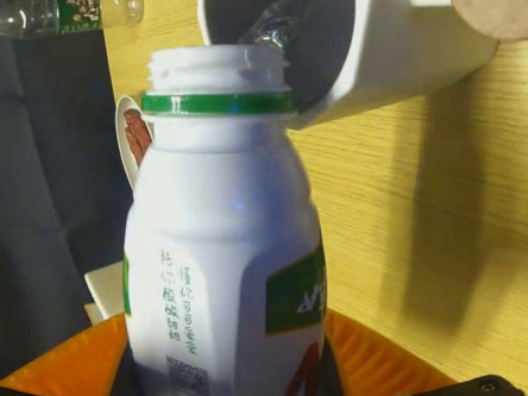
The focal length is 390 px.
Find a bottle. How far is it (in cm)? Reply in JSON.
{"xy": [225, 275], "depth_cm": 8.1}
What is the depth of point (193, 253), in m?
0.081
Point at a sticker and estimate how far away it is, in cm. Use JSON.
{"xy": [299, 287], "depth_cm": 8.9}
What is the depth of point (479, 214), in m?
0.216
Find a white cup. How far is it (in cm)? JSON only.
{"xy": [398, 63], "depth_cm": 12.2}
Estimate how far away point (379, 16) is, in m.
0.100
